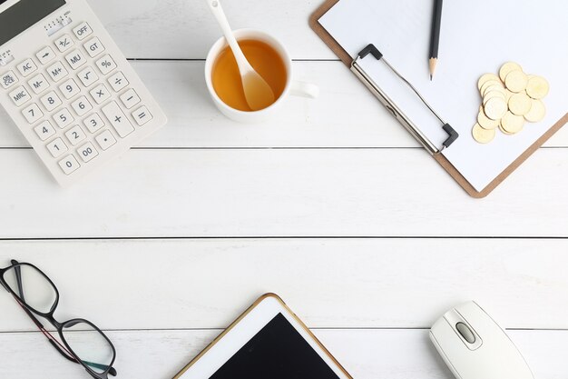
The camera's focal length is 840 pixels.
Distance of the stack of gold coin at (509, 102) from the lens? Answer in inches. About 30.4 inches
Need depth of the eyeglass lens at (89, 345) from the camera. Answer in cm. About 76.2 centimetres
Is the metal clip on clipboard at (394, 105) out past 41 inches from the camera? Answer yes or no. No
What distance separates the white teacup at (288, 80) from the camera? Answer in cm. About 71.9 centimetres
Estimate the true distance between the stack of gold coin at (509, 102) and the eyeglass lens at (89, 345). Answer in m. About 0.445 metres
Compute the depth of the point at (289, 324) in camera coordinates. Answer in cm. About 76.1 centimetres
